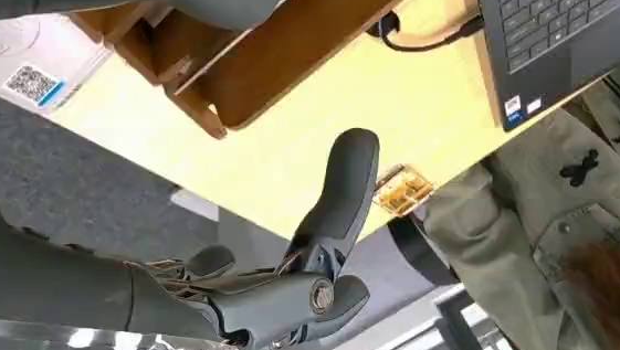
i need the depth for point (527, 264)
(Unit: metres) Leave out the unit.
0.735

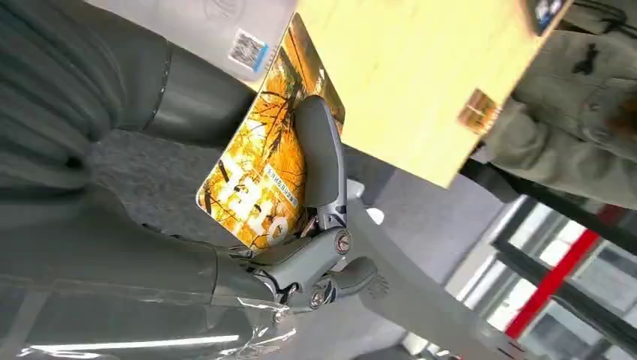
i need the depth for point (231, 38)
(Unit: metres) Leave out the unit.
0.232

